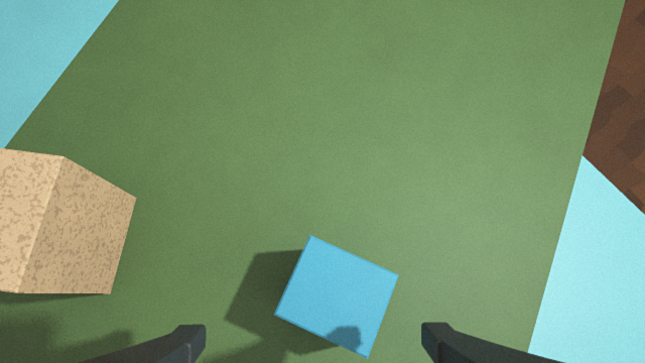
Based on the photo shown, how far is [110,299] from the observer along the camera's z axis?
23.5 cm

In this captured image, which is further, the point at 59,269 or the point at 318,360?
the point at 318,360

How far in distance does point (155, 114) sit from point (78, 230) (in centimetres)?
10.6

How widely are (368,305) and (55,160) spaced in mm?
160

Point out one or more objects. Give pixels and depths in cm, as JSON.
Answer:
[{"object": "box", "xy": [58, 226], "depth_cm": 18.0}, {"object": "block", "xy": [337, 295], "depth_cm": 18.3}]

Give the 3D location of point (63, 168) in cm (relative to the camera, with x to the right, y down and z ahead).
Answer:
(-12.1, -0.6, 17.8)

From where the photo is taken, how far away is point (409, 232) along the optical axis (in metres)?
0.255

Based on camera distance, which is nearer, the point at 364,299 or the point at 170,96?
the point at 364,299

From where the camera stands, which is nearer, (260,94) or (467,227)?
(467,227)

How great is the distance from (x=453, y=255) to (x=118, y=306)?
0.214 meters

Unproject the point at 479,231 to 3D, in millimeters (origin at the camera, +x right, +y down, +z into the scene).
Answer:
(106, 34, 257)

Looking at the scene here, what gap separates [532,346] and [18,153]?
0.988 ft

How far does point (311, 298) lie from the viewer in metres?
0.182

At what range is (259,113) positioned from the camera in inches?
10.83

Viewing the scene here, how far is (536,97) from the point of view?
288mm

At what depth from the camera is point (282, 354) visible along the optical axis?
0.230m

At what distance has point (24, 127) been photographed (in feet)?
0.868

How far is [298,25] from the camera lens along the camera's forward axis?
298 millimetres
